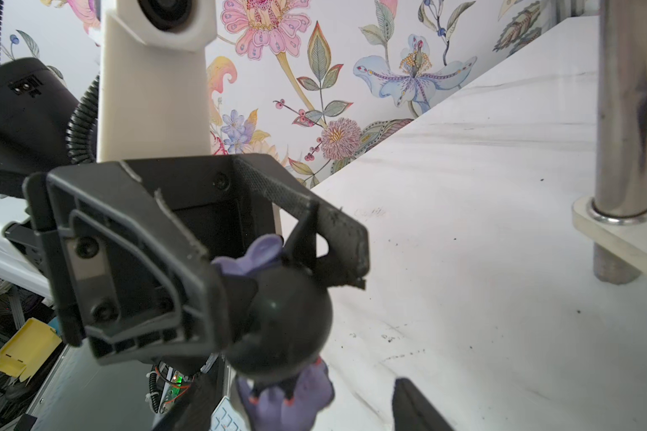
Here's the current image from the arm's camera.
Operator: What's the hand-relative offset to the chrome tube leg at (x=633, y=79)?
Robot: Right by 16.2 cm, up by 8.7 cm and forward by 8.7 cm
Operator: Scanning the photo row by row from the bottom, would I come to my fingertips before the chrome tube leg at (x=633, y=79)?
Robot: Yes
